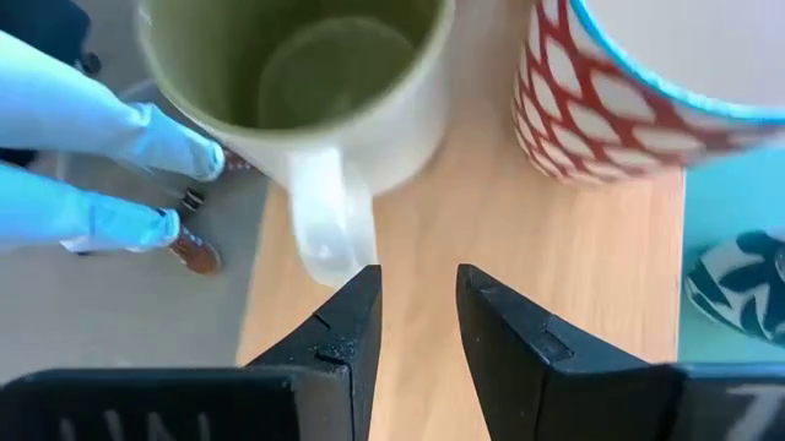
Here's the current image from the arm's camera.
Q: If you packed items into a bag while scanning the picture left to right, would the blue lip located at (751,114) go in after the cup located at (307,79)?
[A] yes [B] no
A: A
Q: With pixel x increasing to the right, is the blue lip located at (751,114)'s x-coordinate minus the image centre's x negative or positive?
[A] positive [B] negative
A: A
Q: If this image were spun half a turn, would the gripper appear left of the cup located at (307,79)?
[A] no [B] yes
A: B
